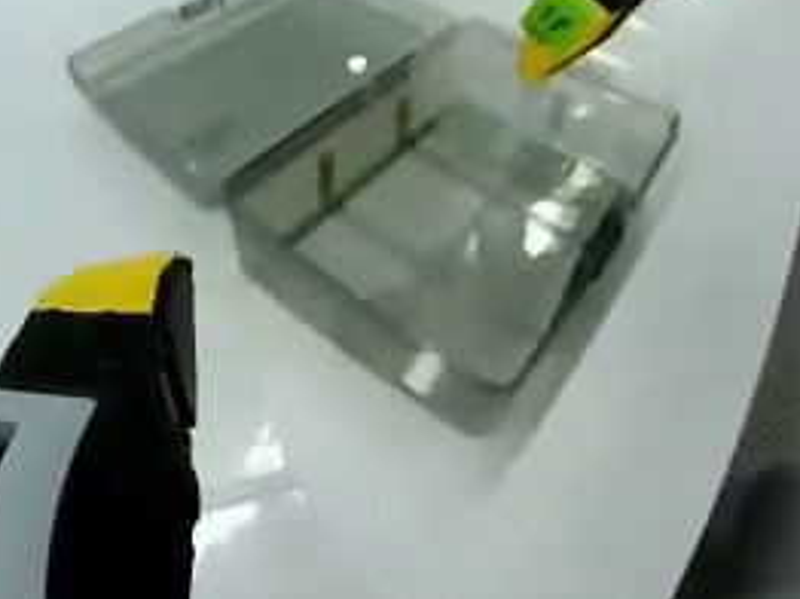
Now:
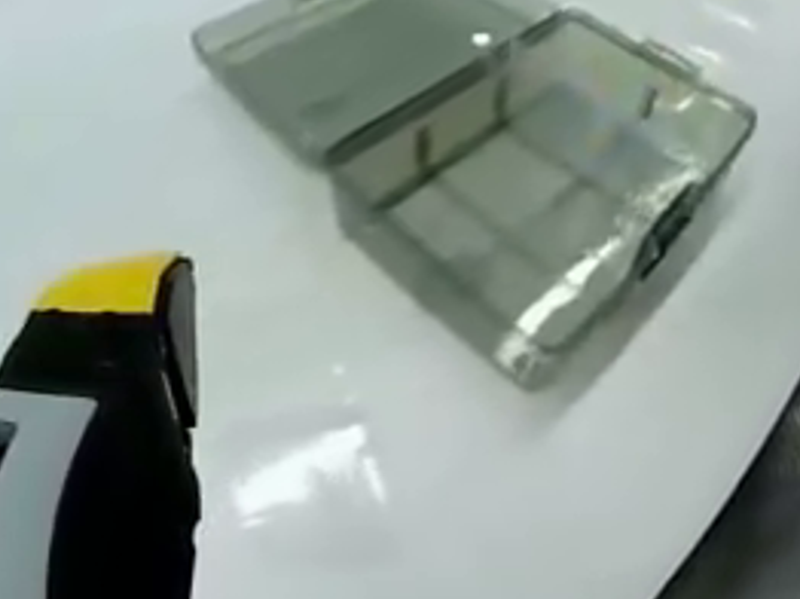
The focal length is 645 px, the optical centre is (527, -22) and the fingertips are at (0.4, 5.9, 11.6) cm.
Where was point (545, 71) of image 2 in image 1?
[445, 86]
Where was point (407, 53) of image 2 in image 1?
[297, 74]
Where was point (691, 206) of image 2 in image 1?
[622, 221]
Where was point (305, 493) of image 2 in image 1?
[252, 566]
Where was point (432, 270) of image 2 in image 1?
[351, 309]
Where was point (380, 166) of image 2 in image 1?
[282, 197]
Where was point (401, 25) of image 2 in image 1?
[289, 44]
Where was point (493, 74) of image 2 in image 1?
[393, 92]
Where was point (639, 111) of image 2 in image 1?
[551, 123]
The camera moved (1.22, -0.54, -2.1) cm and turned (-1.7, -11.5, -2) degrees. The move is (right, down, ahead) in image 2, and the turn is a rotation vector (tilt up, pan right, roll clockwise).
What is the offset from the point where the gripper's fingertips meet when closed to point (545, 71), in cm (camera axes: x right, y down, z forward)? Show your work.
Match in image 1: (445, 86)
Lens distortion: small
With the camera's turn undone = (445, 86) rotated by (1.7, 11.5, 2) degrees = (572, 65)
Disparity in x = 572 − 545 = 27 px
Pixels from centre = 572 − 527 = 45 px
Depth = (focal length × move right − pixels from centre × move ahead) ÷ disparity = (645 × 1.22 − 45 × (-2.1)) ÷ 27 = (786.9 − (-94.5)) ÷ 27 = 881.4 ÷ 27 = 32.6 cm
Right of the camera = (x − centre x) × depth ÷ focal length = (545 − 527) × 32.6 ÷ 645 = 0.9 cm
Down from the camera = (y − centre y) × depth ÷ focal length = (71 − (-22)) × 32.6 ÷ 645 = 4.7 cm
From the fingertips = (right, down, depth) − fingertips = (0.9, 4.7, 32.6) − (0.4, 5.9, 11.6) = (0.5, -1.2, 21.0) cm
Is that point where the fingertips would close? no
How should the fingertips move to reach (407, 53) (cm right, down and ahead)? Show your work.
Match in image 1: (297, 74)
Lens distortion: too large to triangulate
Depth ≈ 31.4 cm
Right of the camera = (x − centre x) × depth ÷ focal length = (407 − 527) × 31.4 ÷ 645 = -5.8 cm
Down from the camera = (y − centre y) × depth ÷ focal length = (53 − (-22)) × 31.4 ÷ 645 = 3.7 cm
From the fingertips = (right, down, depth) − fingertips = (-5.8, 3.7, 31.4) − (0.4, 5.9, 11.6) = (-6.2, -2.2, 19.8) cm
Is that point where the fingertips would close? no
